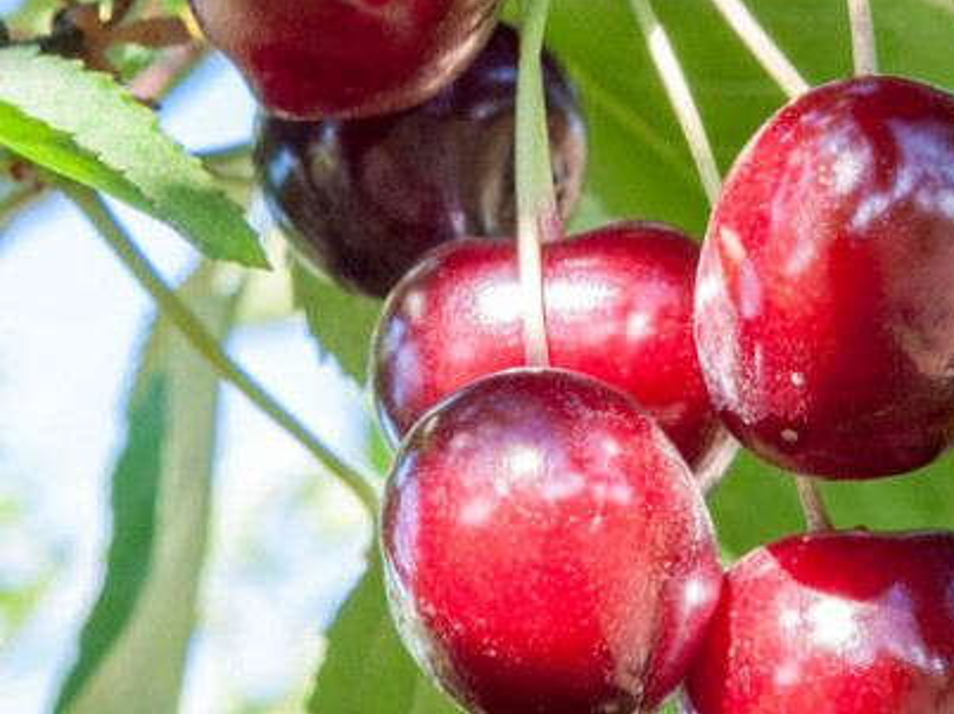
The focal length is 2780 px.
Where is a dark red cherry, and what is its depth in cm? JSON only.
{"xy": [872, 281], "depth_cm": 16.8}
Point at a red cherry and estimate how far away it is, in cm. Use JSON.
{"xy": [881, 703], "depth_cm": 17.8}
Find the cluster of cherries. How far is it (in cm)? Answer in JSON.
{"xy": [727, 326], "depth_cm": 17.4}
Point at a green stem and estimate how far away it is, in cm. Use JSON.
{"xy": [539, 134], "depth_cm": 20.1}
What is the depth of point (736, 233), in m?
0.17
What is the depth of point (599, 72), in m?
0.26
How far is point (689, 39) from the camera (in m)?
0.26
